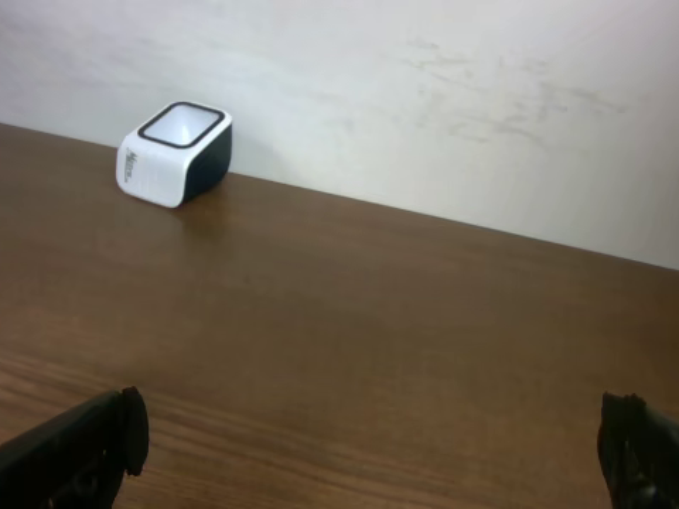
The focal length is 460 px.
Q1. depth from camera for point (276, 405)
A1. 12.2 inches

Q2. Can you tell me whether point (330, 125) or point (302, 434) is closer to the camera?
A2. point (302, 434)

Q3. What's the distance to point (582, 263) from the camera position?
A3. 22.7 inches

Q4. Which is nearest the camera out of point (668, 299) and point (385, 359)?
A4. point (385, 359)

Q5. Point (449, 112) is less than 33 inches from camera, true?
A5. yes

